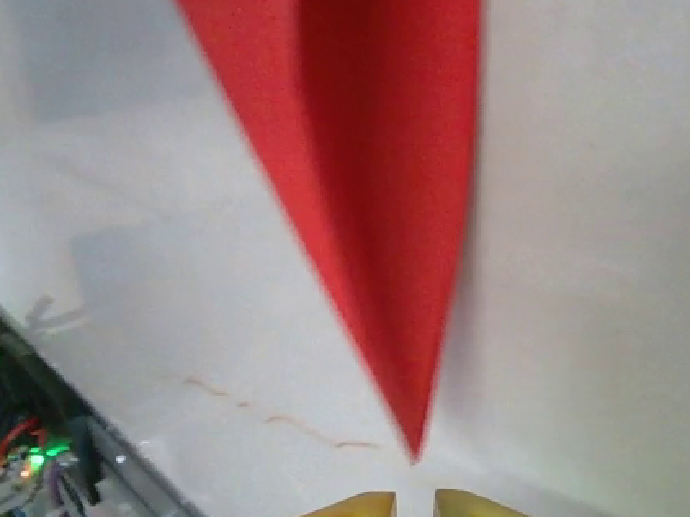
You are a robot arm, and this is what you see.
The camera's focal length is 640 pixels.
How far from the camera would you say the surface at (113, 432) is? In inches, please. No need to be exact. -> 12 inches
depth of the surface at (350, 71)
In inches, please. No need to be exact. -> 4 inches
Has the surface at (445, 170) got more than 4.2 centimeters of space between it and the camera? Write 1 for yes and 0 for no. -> 1
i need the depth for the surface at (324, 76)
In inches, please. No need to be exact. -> 4 inches
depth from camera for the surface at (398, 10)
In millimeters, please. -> 89 millimeters
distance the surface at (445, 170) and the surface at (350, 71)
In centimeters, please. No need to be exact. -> 2 centimeters
